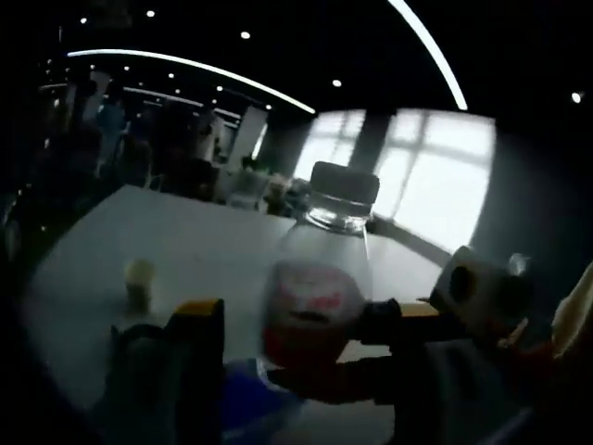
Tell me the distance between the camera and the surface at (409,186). 234 centimetres
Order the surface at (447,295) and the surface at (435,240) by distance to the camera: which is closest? The surface at (447,295)
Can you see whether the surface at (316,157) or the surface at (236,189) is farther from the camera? The surface at (316,157)
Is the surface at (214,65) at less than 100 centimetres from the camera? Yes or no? No
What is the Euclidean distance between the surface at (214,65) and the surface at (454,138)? 430 centimetres
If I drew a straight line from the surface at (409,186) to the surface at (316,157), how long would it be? 226 centimetres
